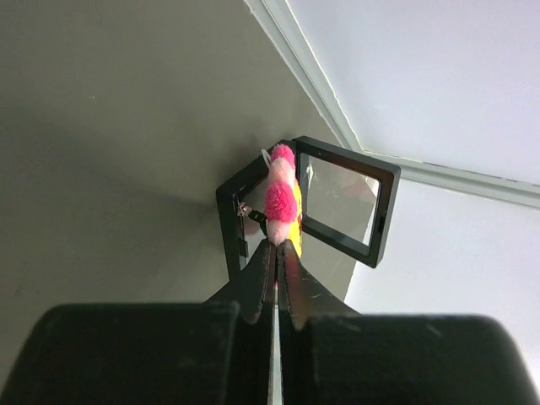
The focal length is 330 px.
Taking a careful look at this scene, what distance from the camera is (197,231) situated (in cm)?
15.4

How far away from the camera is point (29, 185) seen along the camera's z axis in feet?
0.281

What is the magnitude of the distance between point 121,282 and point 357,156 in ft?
0.430

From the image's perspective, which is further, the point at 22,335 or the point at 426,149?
the point at 426,149

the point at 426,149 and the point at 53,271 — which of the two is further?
the point at 426,149

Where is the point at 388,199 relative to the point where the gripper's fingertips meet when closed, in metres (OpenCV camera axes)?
(0.060, -0.021, 0.026)

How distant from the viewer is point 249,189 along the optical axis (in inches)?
6.46

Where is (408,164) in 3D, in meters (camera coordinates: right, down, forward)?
(0.226, -0.066, 0.553)

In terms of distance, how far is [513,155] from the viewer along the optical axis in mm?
400

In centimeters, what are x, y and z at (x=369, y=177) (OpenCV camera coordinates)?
(5.1, -1.4, 17.8)

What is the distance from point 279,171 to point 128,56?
6.9 centimetres

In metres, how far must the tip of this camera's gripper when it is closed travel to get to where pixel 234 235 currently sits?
0.030

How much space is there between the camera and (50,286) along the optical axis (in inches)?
3.85

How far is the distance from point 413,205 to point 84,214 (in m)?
0.553

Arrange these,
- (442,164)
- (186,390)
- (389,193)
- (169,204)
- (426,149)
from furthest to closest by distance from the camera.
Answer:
1. (442,164)
2. (426,149)
3. (389,193)
4. (169,204)
5. (186,390)

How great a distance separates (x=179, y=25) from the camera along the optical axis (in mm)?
114

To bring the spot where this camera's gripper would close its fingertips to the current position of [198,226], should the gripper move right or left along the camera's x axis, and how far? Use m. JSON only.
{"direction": "left", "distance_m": 0.036}

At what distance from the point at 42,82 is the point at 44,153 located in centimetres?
1.8

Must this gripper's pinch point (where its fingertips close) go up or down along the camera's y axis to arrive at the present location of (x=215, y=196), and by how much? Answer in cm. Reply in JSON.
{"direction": "up", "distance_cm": 2.2}

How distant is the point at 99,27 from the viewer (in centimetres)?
9.0

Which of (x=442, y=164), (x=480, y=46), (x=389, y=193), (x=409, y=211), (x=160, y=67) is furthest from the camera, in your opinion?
(x=409, y=211)

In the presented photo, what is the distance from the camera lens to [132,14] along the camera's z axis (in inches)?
3.85

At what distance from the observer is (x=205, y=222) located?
0.157 meters

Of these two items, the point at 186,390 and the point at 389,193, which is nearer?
the point at 186,390

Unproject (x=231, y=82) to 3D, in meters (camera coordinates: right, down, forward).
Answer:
(-0.019, -0.054, 0.147)

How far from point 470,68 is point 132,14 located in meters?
0.258
